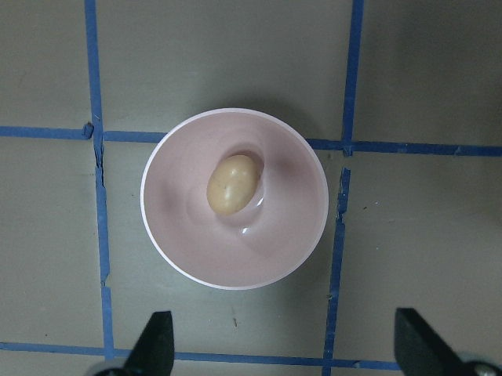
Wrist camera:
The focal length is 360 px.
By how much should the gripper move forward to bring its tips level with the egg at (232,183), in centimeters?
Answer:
Along where the gripper points, the separation between its tips and the egg at (232,183) is 16.3 centimeters.
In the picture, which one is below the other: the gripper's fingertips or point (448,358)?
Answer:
In the picture, point (448,358) is below the gripper's fingertips.
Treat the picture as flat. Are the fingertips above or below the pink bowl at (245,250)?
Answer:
The fingertips appear below the pink bowl at (245,250) in the picture.
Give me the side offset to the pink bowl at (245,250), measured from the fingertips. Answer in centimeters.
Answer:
The arm's lateral step to align the jaws with the pink bowl at (245,250) is 2.0 centimeters to the left.
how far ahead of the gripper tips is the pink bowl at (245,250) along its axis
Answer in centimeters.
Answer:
Measured along the approach axis, the fingertips are short of the pink bowl at (245,250) by 17.2 centimeters.
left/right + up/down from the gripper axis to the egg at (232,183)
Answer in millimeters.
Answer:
The sideways and vertical offset from the gripper's axis to the egg at (232,183) is 31 millimeters to the left and 45 millimeters up.
